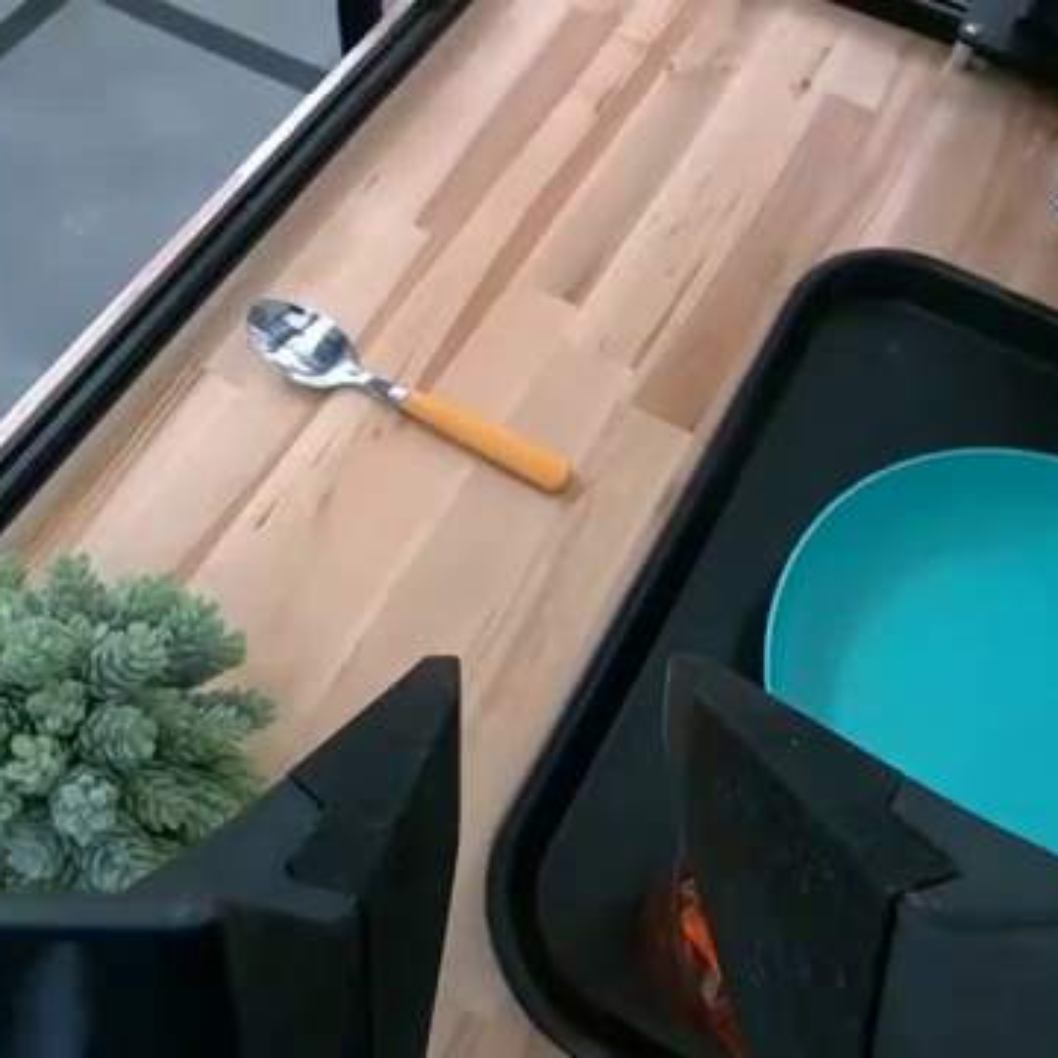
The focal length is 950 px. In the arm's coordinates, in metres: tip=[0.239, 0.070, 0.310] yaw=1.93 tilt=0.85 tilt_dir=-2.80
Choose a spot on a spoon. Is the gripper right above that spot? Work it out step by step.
Spoon: pixel (301, 342)
Where the gripper would land: (504, 951)
Offset right in the picture: about -0.107 m
Offset up in the picture: about 0.305 m
Picture right, in the arm's axes = (cos(yaw), sin(yaw)) = (cos(1.93), sin(1.93)) = (-0.352, 0.936)
Picture up, in the arm's axes = (-sin(yaw), cos(yaw)) = (-0.936, -0.352)
Move = offset right * picture right + offset up * picture up = -0.107 * (-0.352, 0.936) + 0.305 * (-0.936, -0.352) = (-0.248, -0.208) m
Target = tip + move = (0.239, 0.070) + (-0.248, -0.208) = (-0.009, -0.138) m
Distance to move = sqrt((-0.248)^2 + (-0.208)^2) = 0.324 m
Lined up (within 0.02 m)? 0.324 >= 0.02, so no
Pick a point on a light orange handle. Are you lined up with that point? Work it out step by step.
Light orange handle: pixel (536, 465)
Where the gripper would land: (504, 951)
Offset right in the picture: about 0.019 m
Offset up in the picture: about 0.232 m
Picture right, in the arm's axes = (cos(yaw), sin(yaw)) = (cos(1.93), sin(1.93)) = (-0.352, 0.936)
Picture up, in the arm's axes = (-sin(yaw), cos(yaw)) = (-0.936, -0.352)
Move = offset right * picture right + offset up * picture up = 0.019 * (-0.352, 0.936) + 0.232 * (-0.936, -0.352) = (-0.224, -0.064) m
Target = tip + move = (0.239, 0.070) + (-0.224, -0.064) = (0.015, 0.006) m
Distance to move = sqrt((-0.224)^2 + (-0.064)^2) = 0.233 m
Lined up (within 0.02 m)? 0.233 >= 0.02, so no
